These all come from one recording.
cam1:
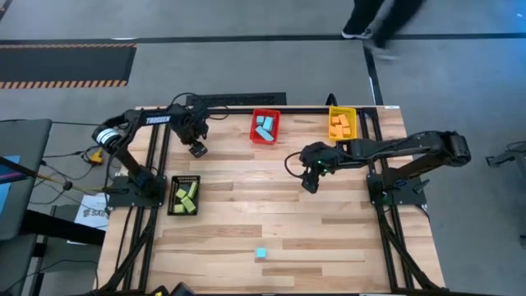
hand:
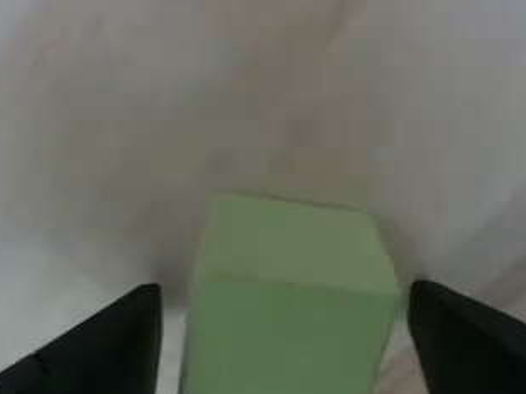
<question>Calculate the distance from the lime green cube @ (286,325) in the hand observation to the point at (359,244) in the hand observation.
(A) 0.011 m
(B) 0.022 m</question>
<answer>(B) 0.022 m</answer>
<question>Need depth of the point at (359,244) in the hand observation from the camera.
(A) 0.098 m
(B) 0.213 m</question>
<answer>(A) 0.098 m</answer>
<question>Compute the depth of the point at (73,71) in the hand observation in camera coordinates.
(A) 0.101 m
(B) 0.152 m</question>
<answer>(A) 0.101 m</answer>
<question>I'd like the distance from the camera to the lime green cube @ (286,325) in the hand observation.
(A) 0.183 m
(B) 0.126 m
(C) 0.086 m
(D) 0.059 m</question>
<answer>(C) 0.086 m</answer>
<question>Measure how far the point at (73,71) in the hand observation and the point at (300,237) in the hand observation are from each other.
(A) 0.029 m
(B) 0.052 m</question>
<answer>(B) 0.052 m</answer>
